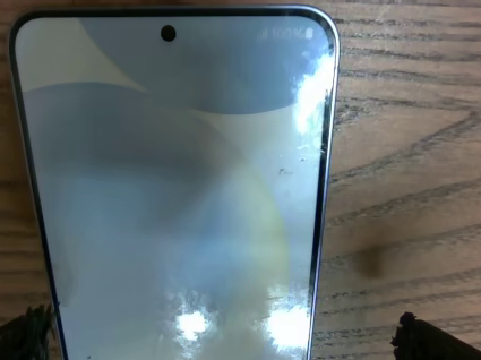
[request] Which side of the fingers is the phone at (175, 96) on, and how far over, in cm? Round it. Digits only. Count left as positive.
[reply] 1
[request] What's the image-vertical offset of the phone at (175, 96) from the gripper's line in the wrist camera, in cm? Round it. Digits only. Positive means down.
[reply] -6
